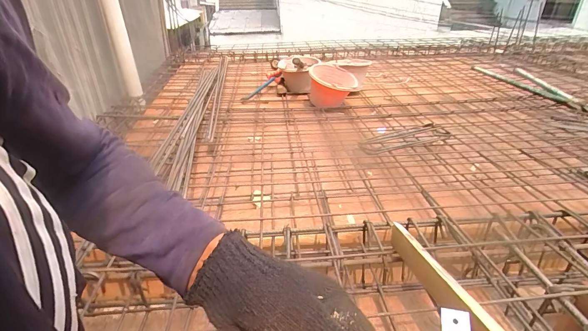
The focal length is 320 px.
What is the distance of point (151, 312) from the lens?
2.038 feet

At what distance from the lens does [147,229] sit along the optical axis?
10.26 inches

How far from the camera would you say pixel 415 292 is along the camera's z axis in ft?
2.142

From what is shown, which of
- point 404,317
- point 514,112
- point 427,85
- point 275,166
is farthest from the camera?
point 427,85

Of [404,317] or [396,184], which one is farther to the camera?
[396,184]

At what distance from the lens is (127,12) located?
2206mm

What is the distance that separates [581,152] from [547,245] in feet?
2.878

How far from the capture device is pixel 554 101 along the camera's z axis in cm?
177.5

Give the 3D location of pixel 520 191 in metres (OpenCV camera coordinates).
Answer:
(0.733, 0.083, 1.021)

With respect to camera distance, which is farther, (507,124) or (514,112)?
(514,112)

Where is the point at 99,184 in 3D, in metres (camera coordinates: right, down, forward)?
(-0.170, 0.017, 0.276)

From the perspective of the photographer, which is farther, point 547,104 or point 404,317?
point 547,104

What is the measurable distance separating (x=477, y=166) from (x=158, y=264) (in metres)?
1.206

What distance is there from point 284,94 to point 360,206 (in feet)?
3.721

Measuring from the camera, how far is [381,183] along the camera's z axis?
102.1cm

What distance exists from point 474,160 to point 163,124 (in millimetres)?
1371

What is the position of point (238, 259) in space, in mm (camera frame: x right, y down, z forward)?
(-40, 68, 227)

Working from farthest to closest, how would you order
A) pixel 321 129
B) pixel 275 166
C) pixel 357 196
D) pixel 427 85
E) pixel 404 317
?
pixel 427 85, pixel 321 129, pixel 275 166, pixel 357 196, pixel 404 317

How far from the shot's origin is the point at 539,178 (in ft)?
3.515

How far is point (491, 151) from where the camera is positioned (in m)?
1.205

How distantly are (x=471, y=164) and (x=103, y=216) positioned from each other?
1.203 m

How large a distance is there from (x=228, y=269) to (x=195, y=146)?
1061mm

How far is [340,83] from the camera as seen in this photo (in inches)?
64.46
